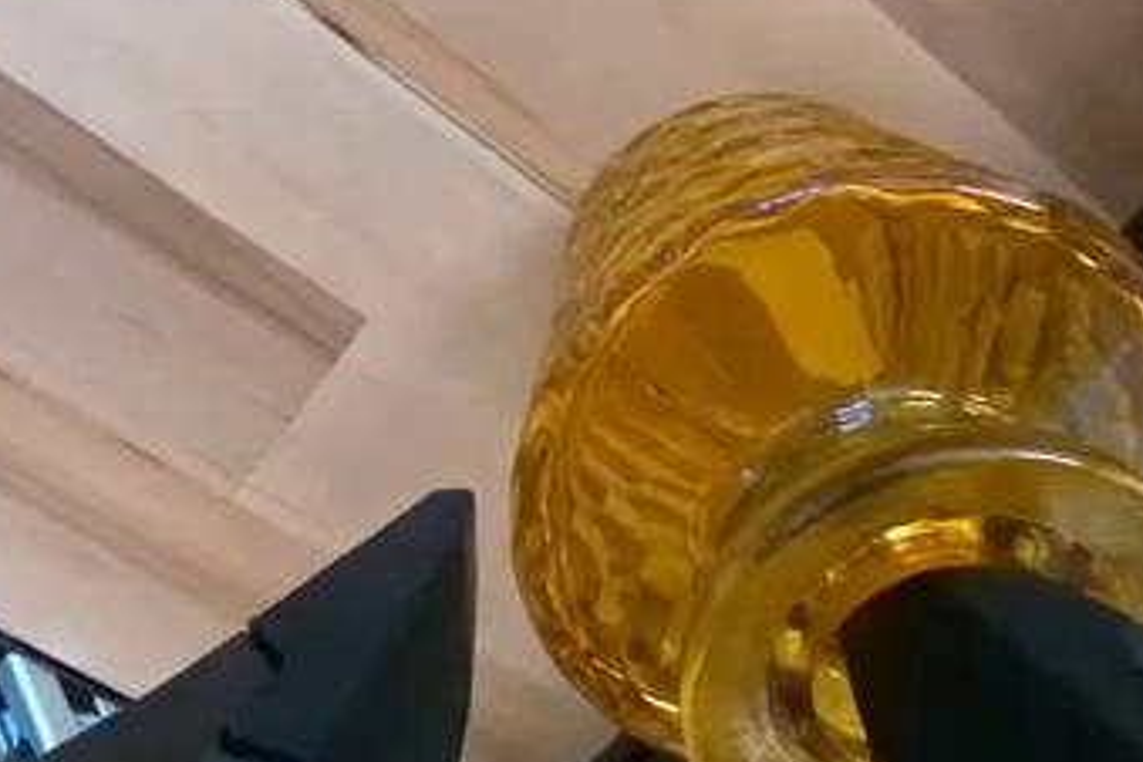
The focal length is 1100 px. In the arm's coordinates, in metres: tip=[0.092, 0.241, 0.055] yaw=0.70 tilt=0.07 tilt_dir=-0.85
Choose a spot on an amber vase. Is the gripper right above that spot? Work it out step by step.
Amber vase: pixel (821, 379)
Spot straight below the gripper: (676, 529)
Offset right in the image ≈ 0.011 m
Offset up in the image ≈ 0.019 m
Image right, in the arm's axes = (cos(yaw), sin(yaw)) = (cos(0.70), sin(0.70)) = (0.765, 0.644)
Image up, in the arm's axes = (-sin(yaw), cos(yaw)) = (-0.644, 0.765)
Move = offset right × image right + offset up × image up = 0.011 × (0.765, 0.644) + 0.019 × (-0.644, 0.765) = (-0.004, 0.022) m
New position = tip + move = (0.092, 0.241) + (-0.004, 0.022) = (0.088, 0.263) m
Distance to move = √((-0.004)² + 0.022²) = 0.022 m
Lined up (within 0.02 m)? 0.022 ≥ 0.02, so no
